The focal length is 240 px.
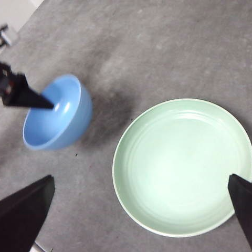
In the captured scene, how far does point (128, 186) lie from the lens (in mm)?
355

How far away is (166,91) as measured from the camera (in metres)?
0.417

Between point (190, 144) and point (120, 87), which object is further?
point (120, 87)

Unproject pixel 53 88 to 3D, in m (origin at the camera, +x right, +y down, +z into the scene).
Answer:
(-0.131, -0.069, 0.442)

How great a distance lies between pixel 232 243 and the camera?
27.8 centimetres

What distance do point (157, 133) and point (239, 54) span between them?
0.624 ft

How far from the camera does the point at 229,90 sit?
365 millimetres

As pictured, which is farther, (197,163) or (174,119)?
(174,119)

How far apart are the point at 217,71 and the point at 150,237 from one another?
0.920 feet

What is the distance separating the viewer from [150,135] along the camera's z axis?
0.381m

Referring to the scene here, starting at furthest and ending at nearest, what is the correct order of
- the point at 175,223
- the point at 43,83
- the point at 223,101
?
the point at 43,83 > the point at 223,101 > the point at 175,223

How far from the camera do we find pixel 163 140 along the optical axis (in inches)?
14.57

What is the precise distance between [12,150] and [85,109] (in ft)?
0.796

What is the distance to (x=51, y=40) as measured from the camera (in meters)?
0.660

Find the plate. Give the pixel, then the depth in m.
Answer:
[183, 165], 0.341 m

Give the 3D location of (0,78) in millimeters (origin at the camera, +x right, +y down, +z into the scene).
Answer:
(-185, -70, 365)

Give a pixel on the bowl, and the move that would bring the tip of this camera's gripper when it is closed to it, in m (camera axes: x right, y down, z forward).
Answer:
(59,112), offset (-0.135, -0.055, 0.333)

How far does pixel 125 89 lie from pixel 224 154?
227mm

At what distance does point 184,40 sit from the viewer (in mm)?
451
